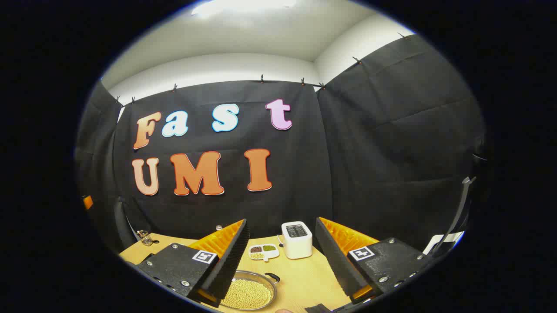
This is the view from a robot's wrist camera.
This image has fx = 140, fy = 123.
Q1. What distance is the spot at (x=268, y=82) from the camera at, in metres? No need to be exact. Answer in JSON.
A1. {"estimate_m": 0.95}

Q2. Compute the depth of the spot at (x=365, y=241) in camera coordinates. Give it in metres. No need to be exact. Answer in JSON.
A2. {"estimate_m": 0.08}

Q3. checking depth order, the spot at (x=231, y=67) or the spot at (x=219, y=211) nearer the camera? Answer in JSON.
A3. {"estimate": "spot at (x=219, y=211)"}

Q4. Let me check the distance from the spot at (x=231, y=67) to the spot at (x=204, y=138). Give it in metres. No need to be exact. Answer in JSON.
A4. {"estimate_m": 1.13}

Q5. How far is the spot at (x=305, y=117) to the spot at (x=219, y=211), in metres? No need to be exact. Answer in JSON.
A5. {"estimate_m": 0.95}

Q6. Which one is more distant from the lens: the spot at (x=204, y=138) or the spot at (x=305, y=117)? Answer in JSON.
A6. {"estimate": "spot at (x=305, y=117)"}

